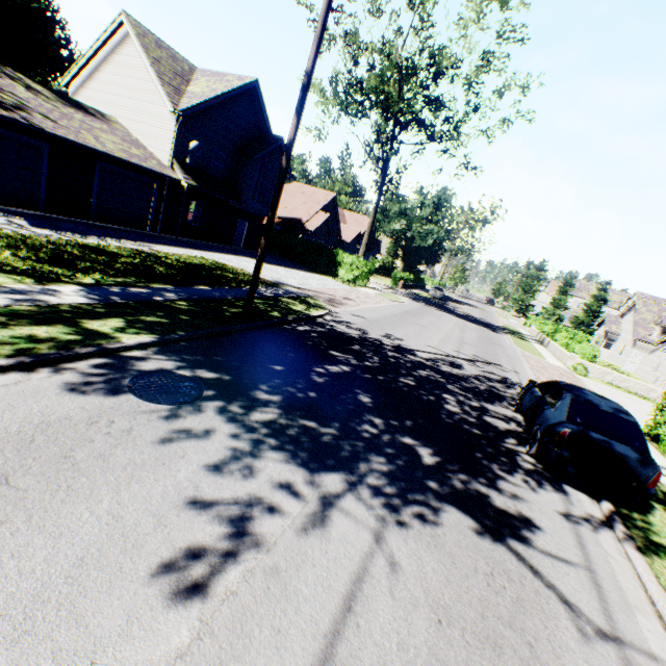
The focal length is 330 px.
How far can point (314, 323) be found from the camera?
41.0 ft

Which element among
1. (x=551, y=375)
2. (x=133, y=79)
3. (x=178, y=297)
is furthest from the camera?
(x=133, y=79)

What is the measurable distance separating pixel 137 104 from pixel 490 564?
26824 millimetres

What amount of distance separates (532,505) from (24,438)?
7289 millimetres

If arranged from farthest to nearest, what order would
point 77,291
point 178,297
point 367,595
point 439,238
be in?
point 439,238
point 178,297
point 77,291
point 367,595

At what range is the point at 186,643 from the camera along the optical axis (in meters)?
2.46

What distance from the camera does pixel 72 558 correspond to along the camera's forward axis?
2740mm

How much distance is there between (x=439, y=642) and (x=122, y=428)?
4.22m

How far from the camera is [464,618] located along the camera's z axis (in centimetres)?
334

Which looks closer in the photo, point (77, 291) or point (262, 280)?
point (77, 291)

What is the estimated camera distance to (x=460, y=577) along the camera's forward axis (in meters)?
3.79

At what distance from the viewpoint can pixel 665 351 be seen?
92.8 feet

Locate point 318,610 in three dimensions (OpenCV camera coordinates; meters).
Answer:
(-0.13, 2.47, 2.97)

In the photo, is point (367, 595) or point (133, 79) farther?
point (133, 79)

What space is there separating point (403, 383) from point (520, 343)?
2150cm

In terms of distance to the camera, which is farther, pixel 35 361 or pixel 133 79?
pixel 133 79

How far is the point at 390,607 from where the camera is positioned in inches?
126

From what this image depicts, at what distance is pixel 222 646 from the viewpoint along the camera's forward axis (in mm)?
2508

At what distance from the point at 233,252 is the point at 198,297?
47.6 ft

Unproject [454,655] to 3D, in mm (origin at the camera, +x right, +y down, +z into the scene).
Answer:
(1086, 2885, 2982)

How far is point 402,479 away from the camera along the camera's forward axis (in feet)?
16.9

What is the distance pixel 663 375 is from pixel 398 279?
2556 cm

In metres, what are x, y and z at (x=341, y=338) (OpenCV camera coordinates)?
(0.31, 0.20, 11.61)
